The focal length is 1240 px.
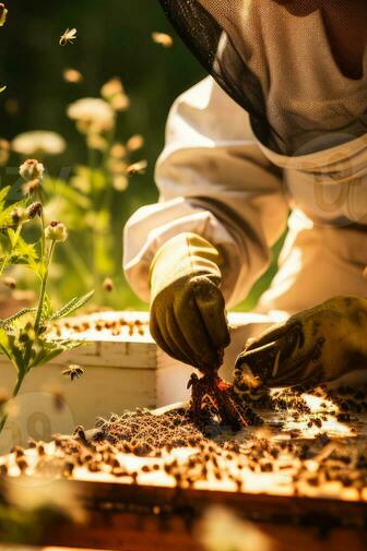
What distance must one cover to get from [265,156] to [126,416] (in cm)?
87

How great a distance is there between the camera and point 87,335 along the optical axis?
3.18m

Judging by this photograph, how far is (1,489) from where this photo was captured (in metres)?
2.08

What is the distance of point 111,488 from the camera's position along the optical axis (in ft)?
6.71

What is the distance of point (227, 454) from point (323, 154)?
90 centimetres

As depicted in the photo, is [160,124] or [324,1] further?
[160,124]

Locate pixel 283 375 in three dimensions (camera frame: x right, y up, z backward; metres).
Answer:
(0.21, -0.21, -2.61)

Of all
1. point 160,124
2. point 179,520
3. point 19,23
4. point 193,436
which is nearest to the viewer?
point 179,520

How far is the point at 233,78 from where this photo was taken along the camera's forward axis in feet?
9.75

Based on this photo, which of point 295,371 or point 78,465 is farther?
point 295,371

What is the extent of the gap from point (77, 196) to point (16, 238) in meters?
1.77

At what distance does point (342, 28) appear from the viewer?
283 cm

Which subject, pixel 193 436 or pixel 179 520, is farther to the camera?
pixel 193 436

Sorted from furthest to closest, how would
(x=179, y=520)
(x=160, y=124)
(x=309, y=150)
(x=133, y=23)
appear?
(x=133, y=23), (x=160, y=124), (x=309, y=150), (x=179, y=520)

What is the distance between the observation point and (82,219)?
442 centimetres

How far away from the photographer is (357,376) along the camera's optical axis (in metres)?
3.14

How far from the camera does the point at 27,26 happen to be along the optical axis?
9.98 metres

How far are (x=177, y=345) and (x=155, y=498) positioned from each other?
781 millimetres

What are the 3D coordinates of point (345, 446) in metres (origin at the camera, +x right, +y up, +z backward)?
(0.29, -0.31, -2.24)

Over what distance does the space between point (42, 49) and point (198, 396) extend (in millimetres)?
7647

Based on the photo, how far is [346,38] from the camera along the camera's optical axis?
2.85 m

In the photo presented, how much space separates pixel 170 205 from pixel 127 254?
0.57 ft

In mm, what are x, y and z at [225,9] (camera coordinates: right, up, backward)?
(100, 637, -2923)
